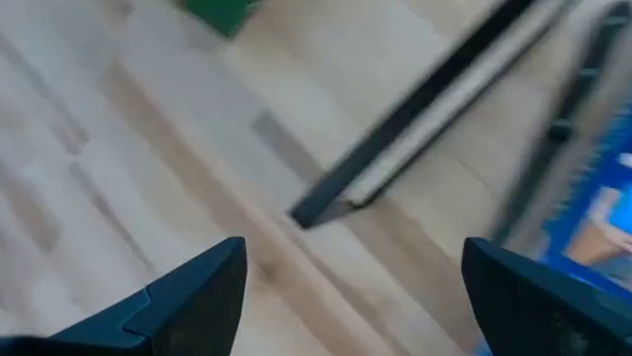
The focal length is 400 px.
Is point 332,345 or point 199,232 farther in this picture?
point 199,232

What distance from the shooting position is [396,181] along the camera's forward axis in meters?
0.333

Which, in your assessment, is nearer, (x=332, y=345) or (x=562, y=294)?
(x=562, y=294)

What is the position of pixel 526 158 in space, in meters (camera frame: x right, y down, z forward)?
(0.161, -0.015, 0.306)

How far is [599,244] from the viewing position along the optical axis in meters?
0.242

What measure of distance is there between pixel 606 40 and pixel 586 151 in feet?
0.260

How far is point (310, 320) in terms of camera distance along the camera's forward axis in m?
0.350

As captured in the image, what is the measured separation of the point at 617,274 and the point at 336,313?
20.3cm

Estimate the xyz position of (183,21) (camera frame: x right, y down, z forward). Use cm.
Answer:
(-12.8, -15.1, 39.1)

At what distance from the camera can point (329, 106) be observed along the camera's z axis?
1.135 ft

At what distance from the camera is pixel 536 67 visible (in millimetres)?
305

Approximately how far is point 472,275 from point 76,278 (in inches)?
17.34

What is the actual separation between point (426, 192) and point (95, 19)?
378mm

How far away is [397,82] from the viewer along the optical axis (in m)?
0.313

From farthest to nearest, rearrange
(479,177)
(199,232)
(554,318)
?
(199,232)
(479,177)
(554,318)

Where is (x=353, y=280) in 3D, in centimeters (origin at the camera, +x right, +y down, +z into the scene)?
(3.2, 8.7, 34.0)

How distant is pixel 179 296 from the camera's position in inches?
2.77

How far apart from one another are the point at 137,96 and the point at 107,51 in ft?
0.202

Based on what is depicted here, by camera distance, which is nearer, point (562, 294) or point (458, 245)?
point (562, 294)

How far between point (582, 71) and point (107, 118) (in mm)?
426

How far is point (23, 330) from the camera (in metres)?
0.439

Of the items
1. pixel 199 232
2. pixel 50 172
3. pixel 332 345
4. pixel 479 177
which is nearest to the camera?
pixel 479 177

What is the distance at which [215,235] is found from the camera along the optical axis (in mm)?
377
